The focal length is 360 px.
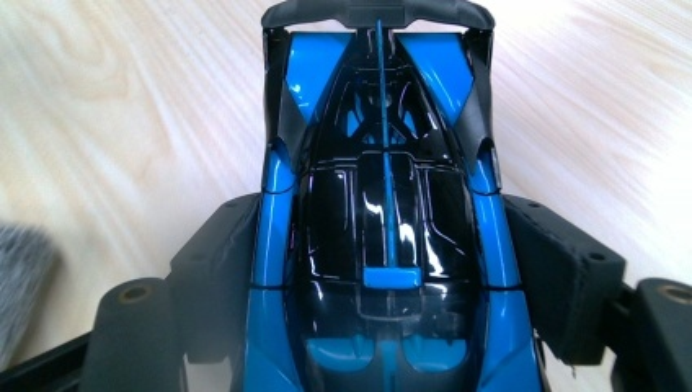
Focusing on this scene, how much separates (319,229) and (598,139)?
0.162 m

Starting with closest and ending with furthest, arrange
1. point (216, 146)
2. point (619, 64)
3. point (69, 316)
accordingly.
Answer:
point (69, 316) < point (216, 146) < point (619, 64)

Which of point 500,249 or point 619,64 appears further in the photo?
point 619,64

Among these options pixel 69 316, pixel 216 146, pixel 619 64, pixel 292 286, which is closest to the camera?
pixel 292 286

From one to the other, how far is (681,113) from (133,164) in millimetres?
270

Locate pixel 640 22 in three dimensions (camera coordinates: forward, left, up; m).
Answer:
(0.208, -0.174, 0.102)

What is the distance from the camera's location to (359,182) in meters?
0.080

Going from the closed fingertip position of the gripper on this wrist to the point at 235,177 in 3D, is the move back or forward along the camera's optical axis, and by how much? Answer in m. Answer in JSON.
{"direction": "forward", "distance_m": 0.048}

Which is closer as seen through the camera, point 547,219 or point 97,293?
point 547,219

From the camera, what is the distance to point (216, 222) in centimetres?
7.8

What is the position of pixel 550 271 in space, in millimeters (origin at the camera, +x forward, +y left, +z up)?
(70, -41, -15)

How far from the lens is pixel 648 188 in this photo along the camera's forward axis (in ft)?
0.522

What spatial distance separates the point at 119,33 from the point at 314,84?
17.9 centimetres

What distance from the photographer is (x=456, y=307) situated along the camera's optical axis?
74mm

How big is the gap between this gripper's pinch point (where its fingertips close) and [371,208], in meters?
0.035

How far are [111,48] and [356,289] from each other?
0.207m

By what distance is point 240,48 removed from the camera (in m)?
0.196

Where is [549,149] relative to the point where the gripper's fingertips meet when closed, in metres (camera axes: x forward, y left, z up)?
(0.056, -0.088, 0.028)

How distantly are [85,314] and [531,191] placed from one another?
18.9cm

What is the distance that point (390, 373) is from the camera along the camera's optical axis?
69 mm

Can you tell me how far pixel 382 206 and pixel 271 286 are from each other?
29 mm

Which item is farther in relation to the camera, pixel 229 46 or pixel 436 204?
pixel 229 46

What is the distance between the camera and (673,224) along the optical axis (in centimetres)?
15.1

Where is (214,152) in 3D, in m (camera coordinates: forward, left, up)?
(0.166, 0.061, 0.020)

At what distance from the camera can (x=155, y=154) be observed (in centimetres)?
16.5

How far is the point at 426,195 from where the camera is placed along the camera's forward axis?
7.9 cm

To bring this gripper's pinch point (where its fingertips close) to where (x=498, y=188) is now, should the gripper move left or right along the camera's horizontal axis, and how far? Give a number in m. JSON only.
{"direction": "right", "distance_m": 0.027}
